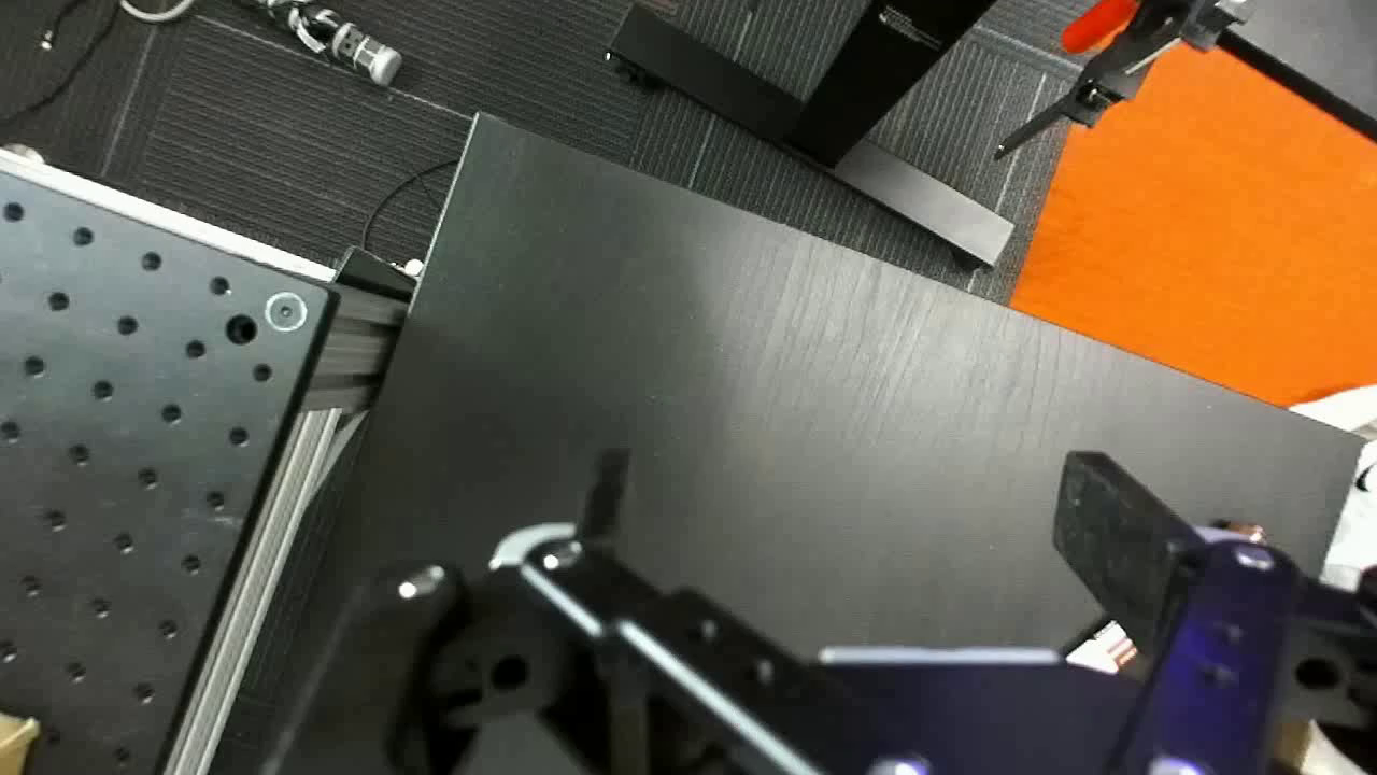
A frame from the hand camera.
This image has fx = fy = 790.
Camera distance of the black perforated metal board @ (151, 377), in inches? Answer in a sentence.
The camera sees the black perforated metal board @ (151, 377) at a depth of 12.0 in.
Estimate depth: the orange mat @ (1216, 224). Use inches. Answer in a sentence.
Looking through the camera, the orange mat @ (1216, 224) is about 49.2 in away.
